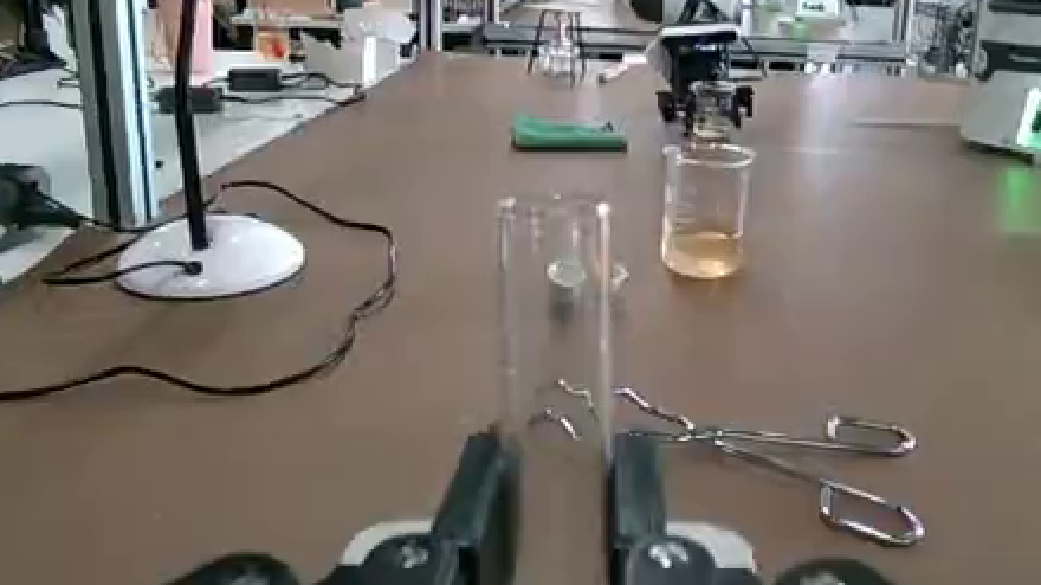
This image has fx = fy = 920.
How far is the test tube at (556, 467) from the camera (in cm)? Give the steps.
Real size ≈ 1.3 cm
Opposite edges: (519, 467), (606, 467)
Size in pixels = 606 − 519 = 87 px
Distance = focal length × real size ÷ size in pixels = 920 × 1.3 ÷ 87 = 13.7 cm
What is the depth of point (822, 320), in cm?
67.6
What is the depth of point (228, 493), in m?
0.445
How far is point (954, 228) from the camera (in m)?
0.912
